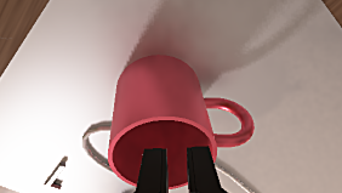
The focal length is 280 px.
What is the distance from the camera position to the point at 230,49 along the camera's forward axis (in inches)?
9.32

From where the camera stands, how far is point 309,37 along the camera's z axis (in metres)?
0.24

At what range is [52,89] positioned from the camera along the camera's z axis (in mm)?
246

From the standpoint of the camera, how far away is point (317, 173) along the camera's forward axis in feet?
1.15

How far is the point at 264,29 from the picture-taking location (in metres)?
0.23

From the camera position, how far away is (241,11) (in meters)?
0.22

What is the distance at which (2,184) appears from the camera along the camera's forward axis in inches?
12.49
